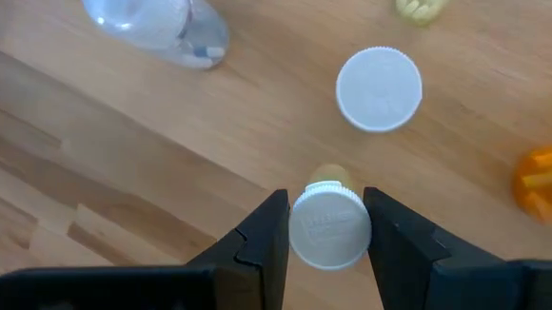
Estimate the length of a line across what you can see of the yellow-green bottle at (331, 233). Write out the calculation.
True size: about 2.8 cm
Edge pixels: (307, 184), (348, 265)
Size in the image = sqrt((348 - 307)^2 + (265 - 184)^2) = 91 px
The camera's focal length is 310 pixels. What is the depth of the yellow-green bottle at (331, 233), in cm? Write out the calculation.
Distance from the camera = focal length * true size / size in the image = 310 * 2.8 / 91 = 9.5 cm
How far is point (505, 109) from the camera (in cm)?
14.7
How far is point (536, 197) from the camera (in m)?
0.138
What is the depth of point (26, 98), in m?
0.356
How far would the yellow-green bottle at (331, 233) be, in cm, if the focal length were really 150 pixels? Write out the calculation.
Distance from the camera = focal length * true size / size in the image = 150 * 2.8 / 91 = 4.6 cm
